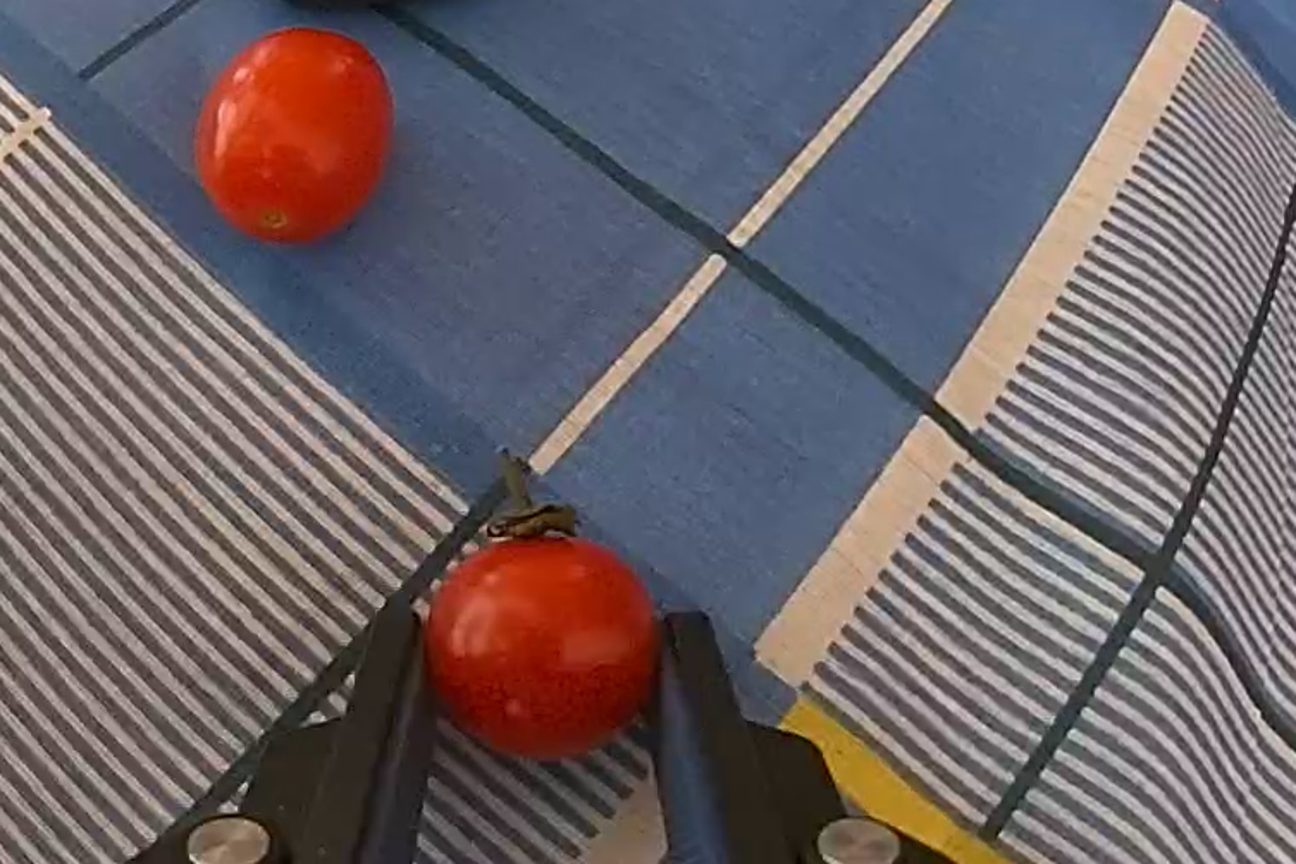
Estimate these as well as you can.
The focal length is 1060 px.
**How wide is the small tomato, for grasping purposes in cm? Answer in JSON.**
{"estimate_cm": 2.6}

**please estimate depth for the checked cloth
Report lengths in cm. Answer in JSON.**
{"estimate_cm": 15.8}

